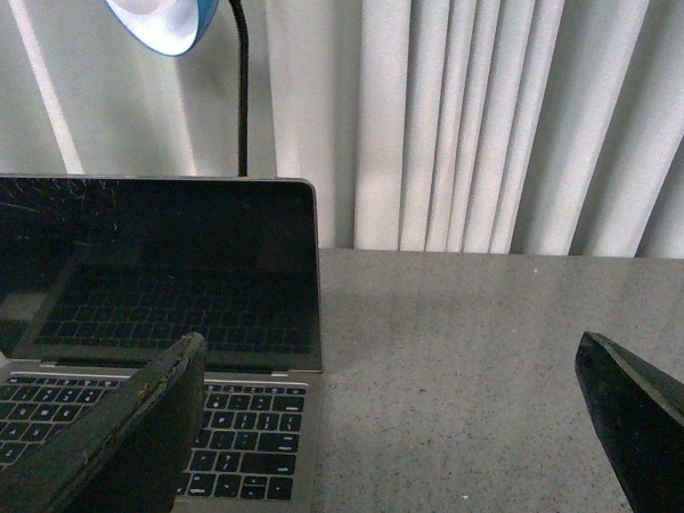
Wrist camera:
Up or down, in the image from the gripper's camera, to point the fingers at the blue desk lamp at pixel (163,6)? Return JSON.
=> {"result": "up"}
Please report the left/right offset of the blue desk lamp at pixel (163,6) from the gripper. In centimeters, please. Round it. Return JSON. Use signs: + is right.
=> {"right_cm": -15}
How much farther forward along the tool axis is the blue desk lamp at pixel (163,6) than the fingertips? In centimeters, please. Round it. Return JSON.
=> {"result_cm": 32}
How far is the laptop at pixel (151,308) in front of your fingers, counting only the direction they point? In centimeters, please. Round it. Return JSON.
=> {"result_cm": 22}
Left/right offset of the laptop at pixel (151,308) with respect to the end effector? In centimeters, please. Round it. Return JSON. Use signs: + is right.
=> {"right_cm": -17}
